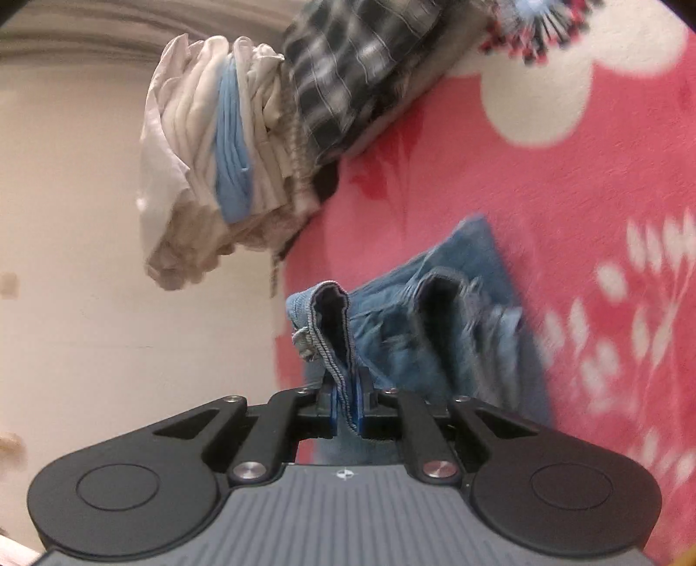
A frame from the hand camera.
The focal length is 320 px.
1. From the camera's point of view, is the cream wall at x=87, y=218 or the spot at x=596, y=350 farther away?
I'd go with the cream wall at x=87, y=218.
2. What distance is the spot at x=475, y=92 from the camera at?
I'd estimate 196 millimetres.
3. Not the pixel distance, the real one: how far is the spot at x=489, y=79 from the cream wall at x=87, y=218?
Somewhere around 1377 millimetres.
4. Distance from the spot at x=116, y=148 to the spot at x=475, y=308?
My estimate is 1552 millimetres.
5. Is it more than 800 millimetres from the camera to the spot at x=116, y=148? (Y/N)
Y.
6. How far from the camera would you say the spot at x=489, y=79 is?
It's roughly 183 millimetres from the lens.
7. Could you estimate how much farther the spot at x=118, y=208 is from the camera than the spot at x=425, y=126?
Just about 794 millimetres.
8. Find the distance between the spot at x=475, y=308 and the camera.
Roughly 166 millimetres from the viewpoint.
